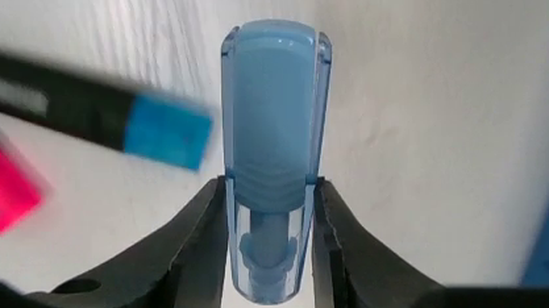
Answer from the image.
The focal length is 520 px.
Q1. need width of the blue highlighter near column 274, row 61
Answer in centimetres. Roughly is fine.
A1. About 3 cm.

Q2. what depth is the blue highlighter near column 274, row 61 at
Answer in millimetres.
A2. Looks like 132 mm.

